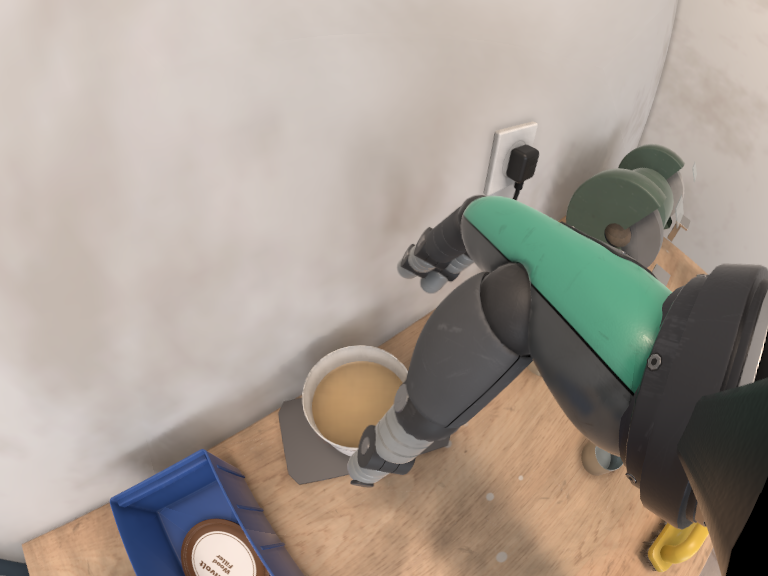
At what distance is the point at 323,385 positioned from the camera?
1.109ft

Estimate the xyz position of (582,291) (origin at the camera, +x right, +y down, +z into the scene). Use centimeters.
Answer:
(4.9, 0.1, 7.0)

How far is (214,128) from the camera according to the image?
5.89 inches

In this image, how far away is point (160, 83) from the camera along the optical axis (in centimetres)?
11.3

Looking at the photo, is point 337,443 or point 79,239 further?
point 337,443

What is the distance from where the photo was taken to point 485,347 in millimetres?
93

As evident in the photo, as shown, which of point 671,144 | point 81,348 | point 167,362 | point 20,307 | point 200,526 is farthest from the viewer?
point 671,144

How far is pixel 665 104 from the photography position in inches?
24.50

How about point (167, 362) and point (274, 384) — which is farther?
point (274, 384)

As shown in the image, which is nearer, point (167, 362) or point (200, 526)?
point (167, 362)

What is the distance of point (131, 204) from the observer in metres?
0.14

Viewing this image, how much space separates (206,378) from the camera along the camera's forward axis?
0.27 m

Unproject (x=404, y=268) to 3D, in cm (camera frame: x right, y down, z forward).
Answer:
(1.5, -1.4, 23.9)

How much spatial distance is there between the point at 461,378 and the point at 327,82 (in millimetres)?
184

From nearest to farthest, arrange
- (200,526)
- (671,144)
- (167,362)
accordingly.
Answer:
1. (167,362)
2. (200,526)
3. (671,144)

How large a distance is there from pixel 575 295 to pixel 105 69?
0.21m

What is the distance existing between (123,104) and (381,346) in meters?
0.40

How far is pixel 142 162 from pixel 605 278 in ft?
0.68

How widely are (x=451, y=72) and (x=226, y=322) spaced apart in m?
0.28

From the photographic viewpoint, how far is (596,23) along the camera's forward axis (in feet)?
0.90

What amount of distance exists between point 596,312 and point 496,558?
1.168 feet

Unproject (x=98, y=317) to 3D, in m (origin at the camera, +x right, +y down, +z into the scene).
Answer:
(-0.196, 0.020, 0.161)

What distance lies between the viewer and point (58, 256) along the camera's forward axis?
12.1cm
